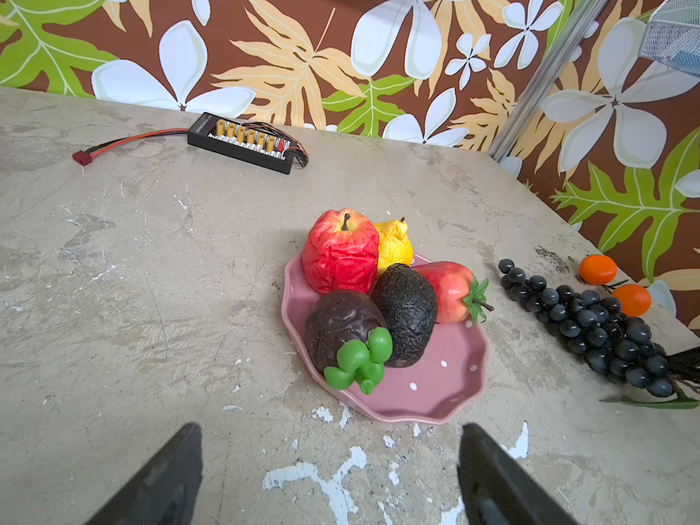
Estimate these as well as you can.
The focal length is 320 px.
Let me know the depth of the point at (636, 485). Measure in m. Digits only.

0.29

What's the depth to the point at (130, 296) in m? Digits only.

0.25

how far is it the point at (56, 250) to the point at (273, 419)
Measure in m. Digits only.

0.22

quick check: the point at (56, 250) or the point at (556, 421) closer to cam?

point at (56, 250)

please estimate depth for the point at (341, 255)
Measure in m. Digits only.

0.26

